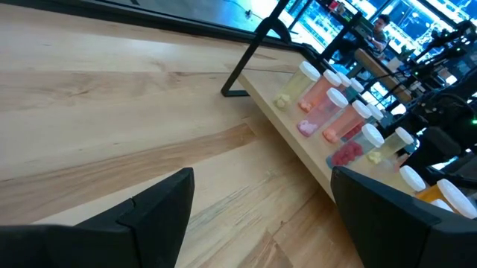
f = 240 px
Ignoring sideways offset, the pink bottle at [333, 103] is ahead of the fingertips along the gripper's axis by 16.9 centimeters.
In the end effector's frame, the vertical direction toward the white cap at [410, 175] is down.
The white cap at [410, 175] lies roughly 20.2 centimeters from the fingertips.
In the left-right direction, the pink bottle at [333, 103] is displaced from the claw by 9.3 centimeters to the right.
